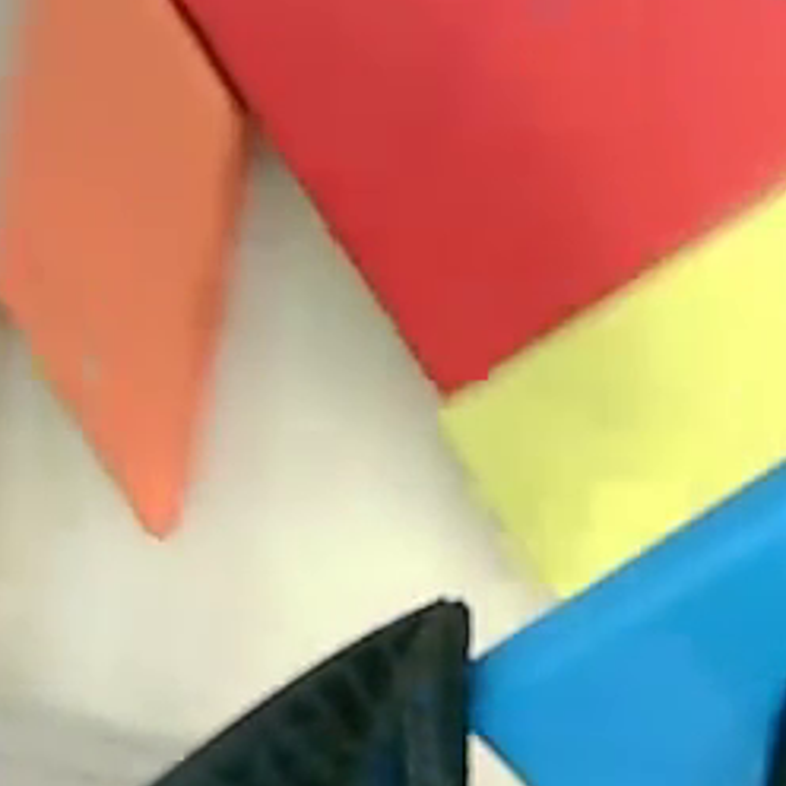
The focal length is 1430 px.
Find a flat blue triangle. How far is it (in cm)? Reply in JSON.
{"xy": [660, 702], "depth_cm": 11.3}
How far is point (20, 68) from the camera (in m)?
0.154
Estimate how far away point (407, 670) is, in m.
0.109
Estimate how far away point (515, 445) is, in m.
0.156
